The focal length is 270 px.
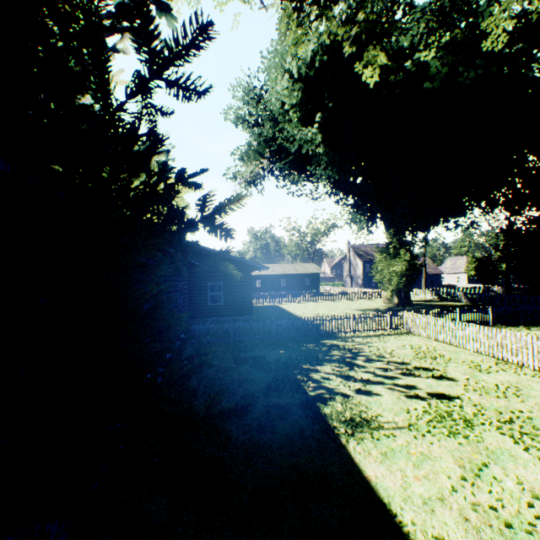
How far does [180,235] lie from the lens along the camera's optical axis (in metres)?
2.56

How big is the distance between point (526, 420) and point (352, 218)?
119ft

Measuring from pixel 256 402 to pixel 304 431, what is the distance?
6.73ft

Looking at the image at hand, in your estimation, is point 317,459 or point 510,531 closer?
point 510,531

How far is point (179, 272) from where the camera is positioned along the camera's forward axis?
292 cm

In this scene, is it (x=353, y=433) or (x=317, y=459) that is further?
(x=353, y=433)

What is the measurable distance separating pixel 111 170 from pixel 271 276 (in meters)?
51.9

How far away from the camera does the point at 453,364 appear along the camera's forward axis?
35.7ft

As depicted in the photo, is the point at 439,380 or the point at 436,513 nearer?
the point at 436,513

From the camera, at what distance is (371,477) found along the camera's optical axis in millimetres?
4977

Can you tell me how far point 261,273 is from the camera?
52406 millimetres

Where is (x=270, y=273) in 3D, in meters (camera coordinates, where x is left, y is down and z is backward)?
(-0.08, 0.74, -52.50)

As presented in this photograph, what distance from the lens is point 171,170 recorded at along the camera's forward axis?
8.80 ft

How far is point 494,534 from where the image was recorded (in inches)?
150

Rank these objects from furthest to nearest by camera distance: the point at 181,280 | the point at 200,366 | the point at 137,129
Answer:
the point at 181,280
the point at 200,366
the point at 137,129

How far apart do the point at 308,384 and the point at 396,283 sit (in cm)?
1594

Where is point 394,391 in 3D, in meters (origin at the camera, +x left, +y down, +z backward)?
(-3.95, 3.87, -8.57)

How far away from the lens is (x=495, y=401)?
7746mm

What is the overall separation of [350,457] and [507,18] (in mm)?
15051

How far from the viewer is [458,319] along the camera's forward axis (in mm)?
18000

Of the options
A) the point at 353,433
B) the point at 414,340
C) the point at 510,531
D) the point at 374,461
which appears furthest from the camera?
the point at 414,340

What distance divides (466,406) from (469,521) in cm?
426

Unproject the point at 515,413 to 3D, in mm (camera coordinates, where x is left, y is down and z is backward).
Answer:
(-6383, 3746, -7031)
